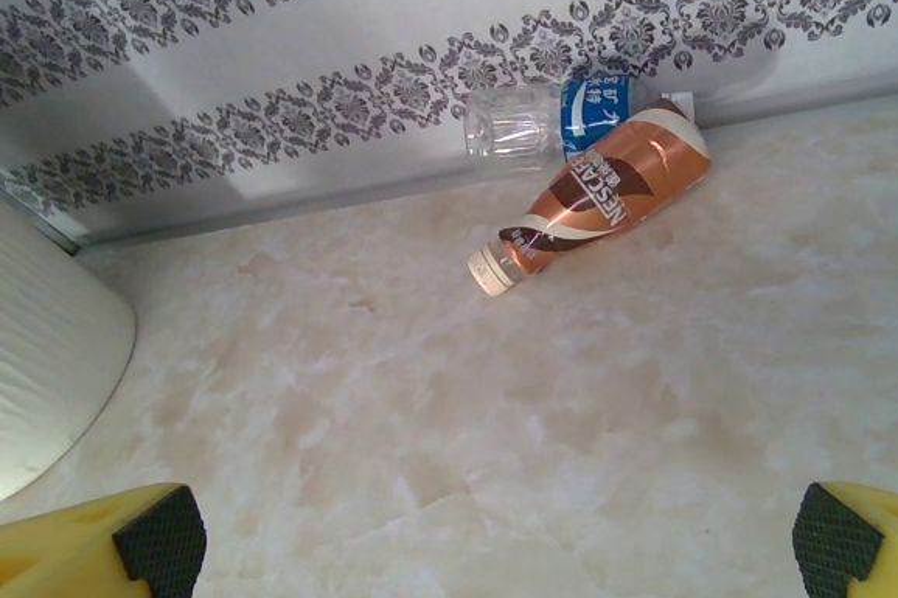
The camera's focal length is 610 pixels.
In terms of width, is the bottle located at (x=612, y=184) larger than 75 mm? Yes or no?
No
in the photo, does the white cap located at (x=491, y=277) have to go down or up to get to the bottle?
Up
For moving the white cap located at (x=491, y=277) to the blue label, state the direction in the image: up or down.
Up
